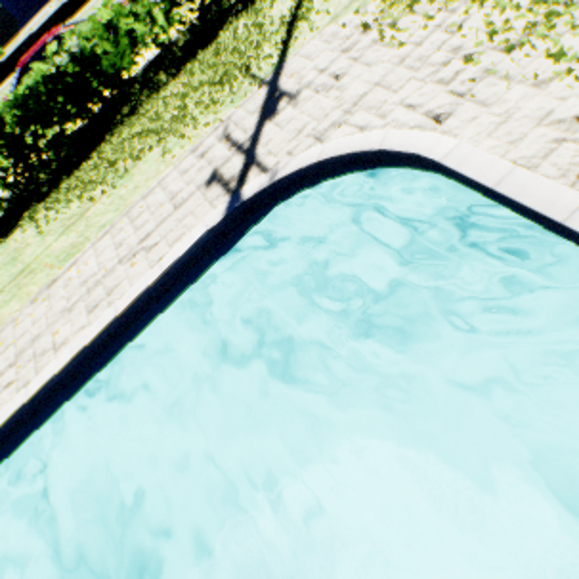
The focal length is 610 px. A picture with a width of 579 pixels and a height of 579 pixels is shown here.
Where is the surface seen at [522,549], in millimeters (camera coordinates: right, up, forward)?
(2371, -2614, 6448)

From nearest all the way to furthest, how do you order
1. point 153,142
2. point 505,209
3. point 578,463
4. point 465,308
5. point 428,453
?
point 505,209, point 578,463, point 428,453, point 465,308, point 153,142

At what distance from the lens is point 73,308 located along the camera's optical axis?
30.4 ft

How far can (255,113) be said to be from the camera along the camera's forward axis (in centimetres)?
961

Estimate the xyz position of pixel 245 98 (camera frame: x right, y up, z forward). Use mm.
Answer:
(-756, 3291, 10204)

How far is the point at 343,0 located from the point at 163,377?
22.9 ft

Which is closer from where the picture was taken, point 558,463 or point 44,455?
point 558,463

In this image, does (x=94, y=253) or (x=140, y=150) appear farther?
(x=140, y=150)

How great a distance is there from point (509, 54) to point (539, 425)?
419 cm

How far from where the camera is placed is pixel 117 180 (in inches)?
451

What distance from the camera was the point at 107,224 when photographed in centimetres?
1046

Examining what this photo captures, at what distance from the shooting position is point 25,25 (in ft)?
123

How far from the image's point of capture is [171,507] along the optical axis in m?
10.1

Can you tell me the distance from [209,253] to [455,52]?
13.5 feet

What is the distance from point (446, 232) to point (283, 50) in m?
4.83

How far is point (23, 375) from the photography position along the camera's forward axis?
893 cm

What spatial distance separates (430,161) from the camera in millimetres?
6569

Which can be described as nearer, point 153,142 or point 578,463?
point 578,463

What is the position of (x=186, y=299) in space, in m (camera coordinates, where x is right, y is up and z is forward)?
(-1.46, -0.10, 8.64)

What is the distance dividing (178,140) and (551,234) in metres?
7.30

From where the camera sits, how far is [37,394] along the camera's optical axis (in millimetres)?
8384

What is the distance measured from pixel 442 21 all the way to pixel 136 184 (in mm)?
5820

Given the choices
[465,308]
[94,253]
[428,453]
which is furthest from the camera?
[94,253]
